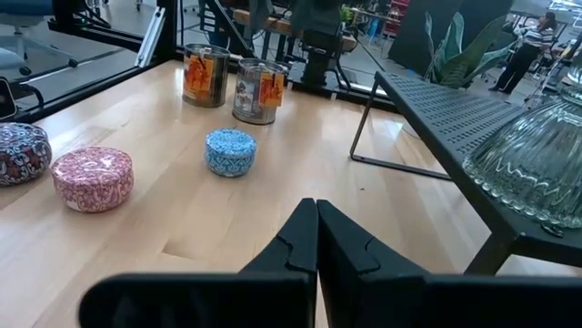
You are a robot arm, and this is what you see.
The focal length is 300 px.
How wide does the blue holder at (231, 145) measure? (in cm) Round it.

6 centimeters

